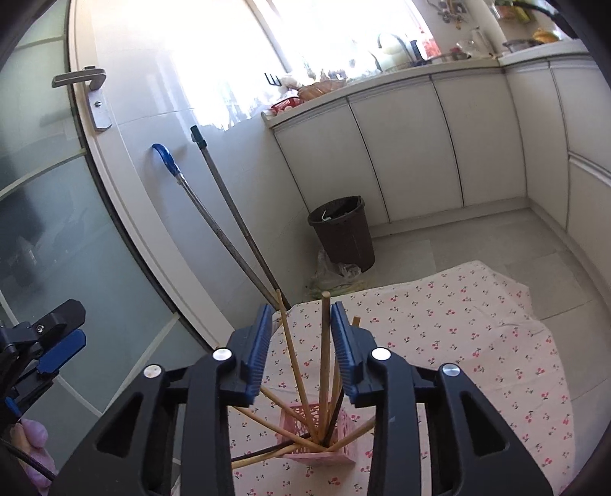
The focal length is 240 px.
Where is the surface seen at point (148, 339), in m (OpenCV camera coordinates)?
(-0.274, 0.156, 0.337)

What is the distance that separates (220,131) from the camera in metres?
0.748

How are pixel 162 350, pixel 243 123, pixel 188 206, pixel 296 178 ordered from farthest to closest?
1. pixel 296 178
2. pixel 243 123
3. pixel 188 206
4. pixel 162 350

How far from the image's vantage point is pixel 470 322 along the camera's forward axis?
12.63 inches

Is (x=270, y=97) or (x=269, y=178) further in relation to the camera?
(x=270, y=97)

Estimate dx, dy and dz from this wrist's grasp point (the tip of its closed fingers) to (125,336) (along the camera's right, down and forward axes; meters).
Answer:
(-0.297, 0.105, 0.166)

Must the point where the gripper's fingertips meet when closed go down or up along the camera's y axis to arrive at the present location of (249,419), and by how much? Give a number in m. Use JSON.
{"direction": "down", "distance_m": 0.269}

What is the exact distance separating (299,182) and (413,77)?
0.783 m

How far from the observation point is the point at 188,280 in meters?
0.436

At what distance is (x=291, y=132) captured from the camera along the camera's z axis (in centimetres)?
104.5

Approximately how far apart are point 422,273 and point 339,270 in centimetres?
35.6

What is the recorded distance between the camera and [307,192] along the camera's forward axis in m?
1.203

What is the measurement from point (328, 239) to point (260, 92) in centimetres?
87.4

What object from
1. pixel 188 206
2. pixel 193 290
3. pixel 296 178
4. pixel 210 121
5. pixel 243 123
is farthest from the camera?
pixel 296 178

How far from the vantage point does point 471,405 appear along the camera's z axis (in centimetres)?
4.7

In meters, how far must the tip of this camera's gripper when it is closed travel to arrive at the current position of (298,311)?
0.464

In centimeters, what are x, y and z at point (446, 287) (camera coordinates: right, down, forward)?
(30.3, 7.3, 41.9)

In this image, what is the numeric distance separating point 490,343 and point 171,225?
716mm

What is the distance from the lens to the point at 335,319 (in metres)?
0.104

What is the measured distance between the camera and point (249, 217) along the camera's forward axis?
827 mm

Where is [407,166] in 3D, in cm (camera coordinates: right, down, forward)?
(48.7, -39.5, 95.6)

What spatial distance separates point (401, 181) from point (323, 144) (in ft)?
1.330

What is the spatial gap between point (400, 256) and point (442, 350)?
2.493 ft

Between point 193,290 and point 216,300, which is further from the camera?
point 216,300

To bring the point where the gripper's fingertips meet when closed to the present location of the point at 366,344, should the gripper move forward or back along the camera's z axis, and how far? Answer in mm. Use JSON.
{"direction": "back", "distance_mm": 44}

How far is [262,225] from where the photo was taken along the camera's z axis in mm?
888

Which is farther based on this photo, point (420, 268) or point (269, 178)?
point (269, 178)
